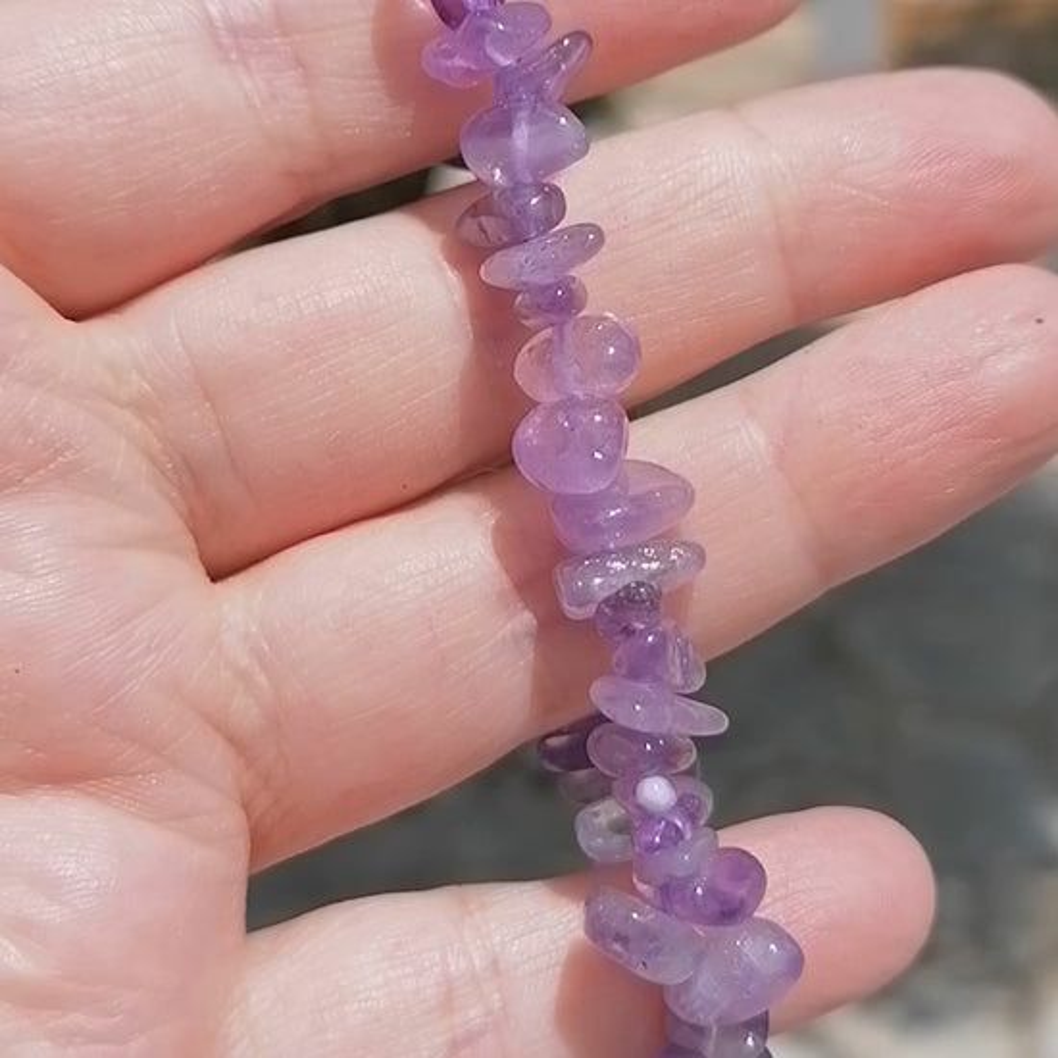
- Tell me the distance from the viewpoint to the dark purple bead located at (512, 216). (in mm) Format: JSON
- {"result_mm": 205}
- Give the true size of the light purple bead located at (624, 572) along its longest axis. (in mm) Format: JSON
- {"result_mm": 11}
